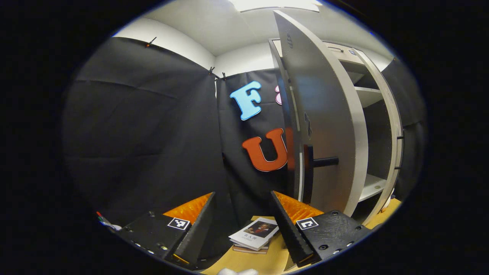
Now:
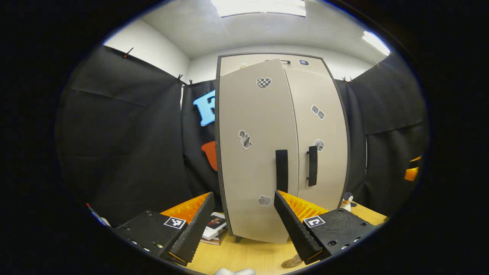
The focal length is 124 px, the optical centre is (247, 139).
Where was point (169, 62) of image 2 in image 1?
[195, 55]
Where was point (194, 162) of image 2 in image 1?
[234, 161]
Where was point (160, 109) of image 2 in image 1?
[194, 102]
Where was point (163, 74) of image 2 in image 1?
[194, 65]
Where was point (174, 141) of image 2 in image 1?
[211, 138]
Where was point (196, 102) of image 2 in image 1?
[233, 95]
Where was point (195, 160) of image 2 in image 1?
[235, 159]
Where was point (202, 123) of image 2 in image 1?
[243, 118]
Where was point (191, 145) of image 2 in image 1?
[230, 143]
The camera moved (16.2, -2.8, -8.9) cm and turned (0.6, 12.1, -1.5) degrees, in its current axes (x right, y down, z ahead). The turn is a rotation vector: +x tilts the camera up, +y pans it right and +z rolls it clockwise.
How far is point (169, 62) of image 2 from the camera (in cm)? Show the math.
Same point in image 1: (195, 55)
Lens distortion: too large to triangulate
Depth by eye ≈ 103.0 cm
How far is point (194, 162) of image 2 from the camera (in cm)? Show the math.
Same point in image 1: (234, 161)
Lens distortion: too large to triangulate
Depth by eye ≈ 102.3 cm
